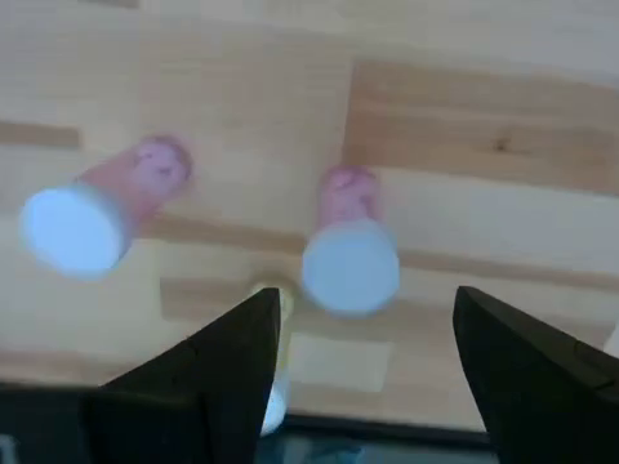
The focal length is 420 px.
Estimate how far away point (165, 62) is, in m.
0.142
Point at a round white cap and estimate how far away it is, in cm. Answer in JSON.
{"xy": [74, 227], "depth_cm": 10.5}
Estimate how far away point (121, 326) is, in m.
0.202
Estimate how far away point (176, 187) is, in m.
0.153
